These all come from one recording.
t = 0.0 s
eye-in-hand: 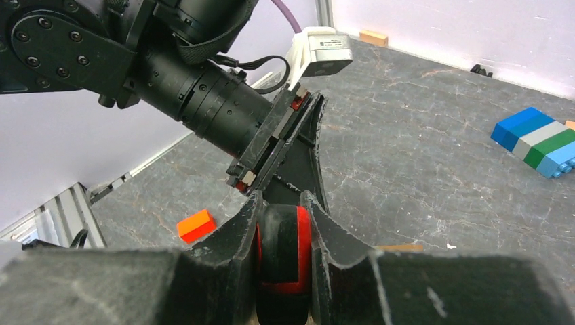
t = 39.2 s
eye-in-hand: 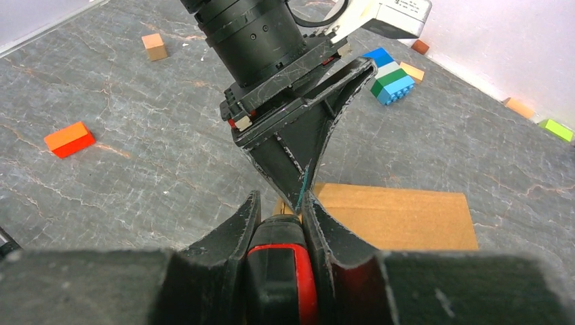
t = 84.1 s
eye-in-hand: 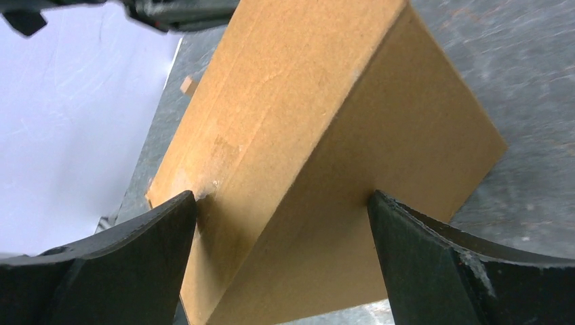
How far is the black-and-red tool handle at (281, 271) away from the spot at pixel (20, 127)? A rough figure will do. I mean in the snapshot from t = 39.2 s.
53 cm.
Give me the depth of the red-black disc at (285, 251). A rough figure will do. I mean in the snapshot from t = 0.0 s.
9 cm.
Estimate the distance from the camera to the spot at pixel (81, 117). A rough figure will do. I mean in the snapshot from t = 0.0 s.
55 cm.
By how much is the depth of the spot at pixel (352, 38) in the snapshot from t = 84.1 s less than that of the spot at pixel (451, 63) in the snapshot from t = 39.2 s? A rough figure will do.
51 cm.
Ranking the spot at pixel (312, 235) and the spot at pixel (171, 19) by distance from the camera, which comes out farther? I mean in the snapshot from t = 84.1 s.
The spot at pixel (171, 19).
